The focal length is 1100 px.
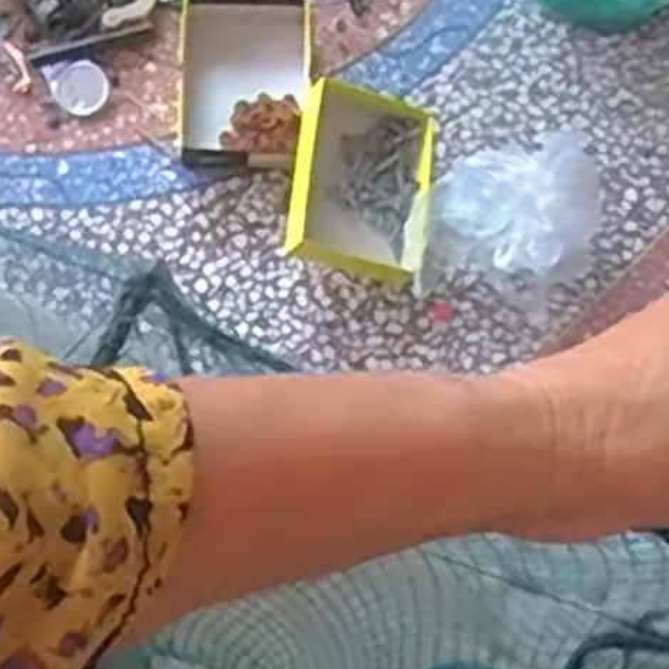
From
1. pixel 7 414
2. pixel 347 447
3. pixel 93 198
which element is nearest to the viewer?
pixel 7 414

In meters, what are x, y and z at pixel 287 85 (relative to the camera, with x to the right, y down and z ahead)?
(-0.060, -0.316, 1.386)

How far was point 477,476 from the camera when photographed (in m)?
0.256

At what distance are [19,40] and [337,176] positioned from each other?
45.2 cm

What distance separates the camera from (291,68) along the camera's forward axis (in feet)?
4.575

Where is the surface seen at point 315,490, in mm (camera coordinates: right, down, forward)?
(-4, 34, 239)

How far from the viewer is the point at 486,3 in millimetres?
1448

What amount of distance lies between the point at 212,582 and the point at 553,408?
0.087 metres

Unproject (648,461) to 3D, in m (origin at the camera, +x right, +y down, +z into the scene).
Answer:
(0.070, 0.029, 0.256)

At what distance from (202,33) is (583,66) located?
48.8 centimetres

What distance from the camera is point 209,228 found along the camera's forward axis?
1334mm

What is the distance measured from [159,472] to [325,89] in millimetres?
1151

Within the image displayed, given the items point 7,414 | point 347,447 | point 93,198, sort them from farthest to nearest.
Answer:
point 93,198 > point 347,447 > point 7,414

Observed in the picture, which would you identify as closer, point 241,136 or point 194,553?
point 194,553

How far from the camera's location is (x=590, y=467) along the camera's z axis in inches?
10.09

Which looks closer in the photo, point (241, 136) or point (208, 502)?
point (208, 502)

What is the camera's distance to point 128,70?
1381 mm

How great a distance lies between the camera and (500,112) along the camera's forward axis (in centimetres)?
140.6

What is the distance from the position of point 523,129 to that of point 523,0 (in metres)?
0.187

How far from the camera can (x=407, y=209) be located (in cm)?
133.0

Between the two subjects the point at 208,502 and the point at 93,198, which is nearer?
the point at 208,502

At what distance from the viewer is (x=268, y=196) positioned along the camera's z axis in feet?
4.408

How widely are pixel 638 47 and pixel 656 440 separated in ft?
4.193
